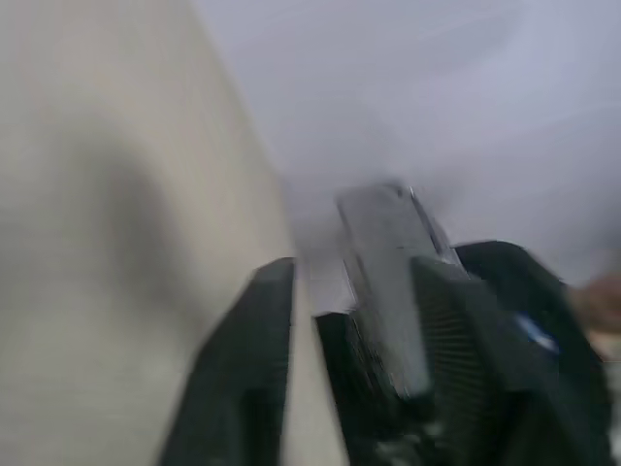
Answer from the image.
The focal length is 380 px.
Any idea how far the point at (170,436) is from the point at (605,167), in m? 1.048 m
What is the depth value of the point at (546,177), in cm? 84.8 cm
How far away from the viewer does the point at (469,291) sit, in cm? 7.8 cm
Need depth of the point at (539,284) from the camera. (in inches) 37.2 in
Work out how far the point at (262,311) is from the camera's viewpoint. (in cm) 7.6 cm
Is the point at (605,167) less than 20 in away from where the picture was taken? nope
